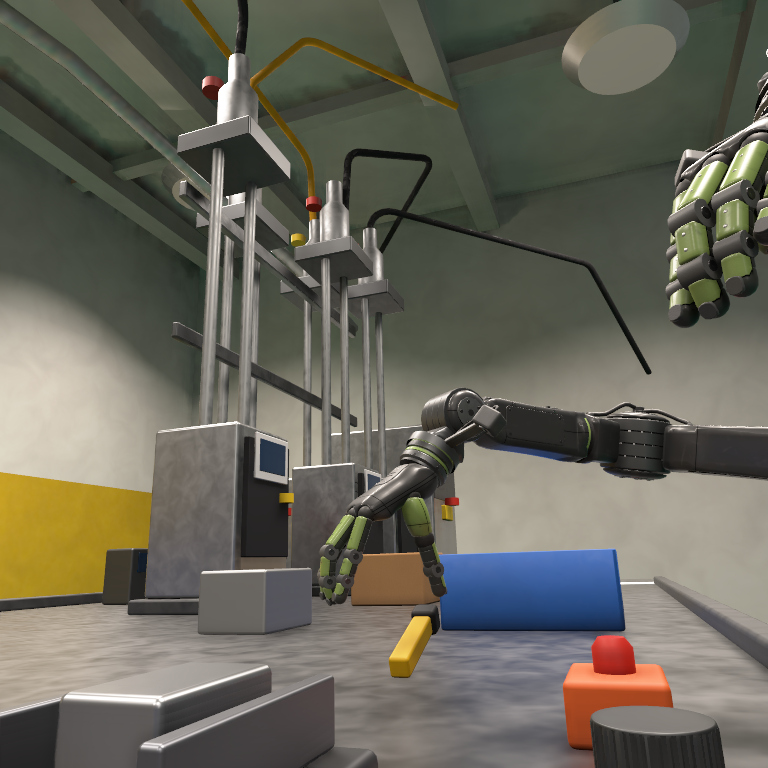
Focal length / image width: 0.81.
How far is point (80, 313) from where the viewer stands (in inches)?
252.05

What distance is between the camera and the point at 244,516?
2182mm

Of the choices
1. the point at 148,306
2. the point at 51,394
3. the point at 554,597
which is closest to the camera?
the point at 554,597

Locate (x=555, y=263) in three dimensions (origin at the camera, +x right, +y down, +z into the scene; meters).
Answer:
(1.850, -1.300, 6.808)

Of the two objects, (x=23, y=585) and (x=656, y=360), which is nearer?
(x=23, y=585)

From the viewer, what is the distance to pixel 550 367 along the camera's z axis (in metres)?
6.545

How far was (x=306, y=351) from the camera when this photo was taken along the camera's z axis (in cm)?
395.8

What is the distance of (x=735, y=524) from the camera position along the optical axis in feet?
18.467

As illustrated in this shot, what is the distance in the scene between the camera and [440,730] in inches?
22.02

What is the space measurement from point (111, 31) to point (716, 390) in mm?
5839

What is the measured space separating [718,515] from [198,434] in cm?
512.1

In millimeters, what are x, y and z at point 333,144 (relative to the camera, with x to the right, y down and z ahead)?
(-498, -2364, 6228)

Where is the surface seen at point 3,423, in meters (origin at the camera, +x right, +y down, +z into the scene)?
(-3.274, 0.340, 5.429)

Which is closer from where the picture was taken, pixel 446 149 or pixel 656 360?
pixel 446 149

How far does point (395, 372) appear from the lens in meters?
7.129

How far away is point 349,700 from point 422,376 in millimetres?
6342

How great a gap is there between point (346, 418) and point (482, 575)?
2309 mm

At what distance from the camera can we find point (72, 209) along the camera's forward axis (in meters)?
6.469

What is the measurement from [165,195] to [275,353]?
216.5 cm

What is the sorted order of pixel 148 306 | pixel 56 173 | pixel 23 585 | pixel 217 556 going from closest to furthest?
pixel 217 556
pixel 23 585
pixel 56 173
pixel 148 306

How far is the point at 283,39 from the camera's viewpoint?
497.1 cm

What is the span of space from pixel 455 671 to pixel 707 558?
5.656 meters

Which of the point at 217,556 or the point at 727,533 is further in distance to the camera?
the point at 727,533
